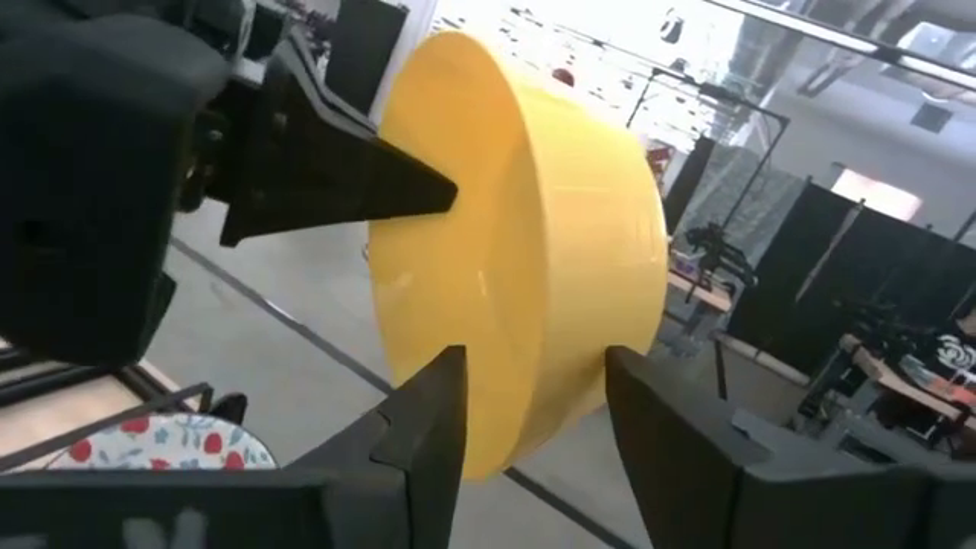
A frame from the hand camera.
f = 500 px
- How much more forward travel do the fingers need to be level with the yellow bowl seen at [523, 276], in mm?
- 52 millimetres in the pointing direction.
